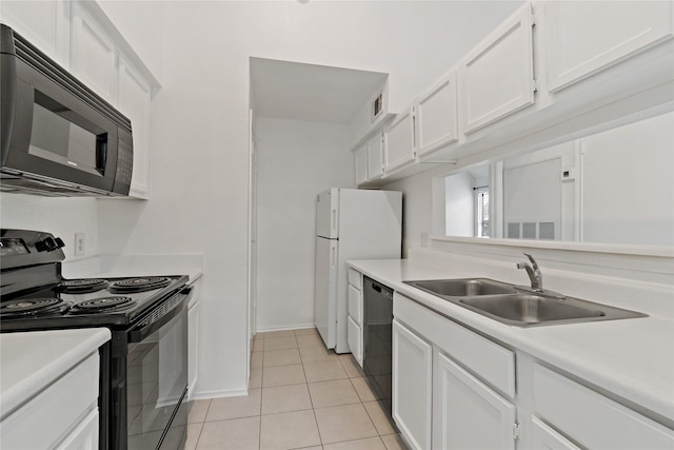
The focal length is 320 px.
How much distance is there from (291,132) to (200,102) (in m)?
1.52

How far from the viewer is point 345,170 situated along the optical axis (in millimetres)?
3811

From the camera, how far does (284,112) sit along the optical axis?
3.41 meters

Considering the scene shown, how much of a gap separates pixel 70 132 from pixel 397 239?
252 cm

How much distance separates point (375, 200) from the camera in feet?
9.82

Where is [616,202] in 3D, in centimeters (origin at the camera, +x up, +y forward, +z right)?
(10, 139, 123)

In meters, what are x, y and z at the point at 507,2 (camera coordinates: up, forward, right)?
(1.86, 2.64, 1.42)

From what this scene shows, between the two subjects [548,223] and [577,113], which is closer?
[577,113]

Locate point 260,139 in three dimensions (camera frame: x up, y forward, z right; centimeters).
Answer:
(97, 357, -86)

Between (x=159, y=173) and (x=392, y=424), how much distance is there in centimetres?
219

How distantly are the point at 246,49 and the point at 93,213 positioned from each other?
153 centimetres

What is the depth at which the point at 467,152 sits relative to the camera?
6.61 ft

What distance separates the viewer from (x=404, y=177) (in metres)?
3.10

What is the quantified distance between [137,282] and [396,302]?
1312 mm

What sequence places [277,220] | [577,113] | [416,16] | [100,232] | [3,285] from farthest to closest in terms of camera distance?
[277,220]
[416,16]
[100,232]
[577,113]
[3,285]

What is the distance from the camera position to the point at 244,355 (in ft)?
7.38

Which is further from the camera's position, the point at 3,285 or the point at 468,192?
the point at 468,192

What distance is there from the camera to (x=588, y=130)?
52.6 inches

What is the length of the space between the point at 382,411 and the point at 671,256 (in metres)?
1.67

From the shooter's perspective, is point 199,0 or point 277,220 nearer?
point 199,0

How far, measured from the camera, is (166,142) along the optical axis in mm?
2160

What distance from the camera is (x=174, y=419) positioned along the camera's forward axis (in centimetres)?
142

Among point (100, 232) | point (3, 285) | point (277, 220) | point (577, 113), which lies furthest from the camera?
point (277, 220)
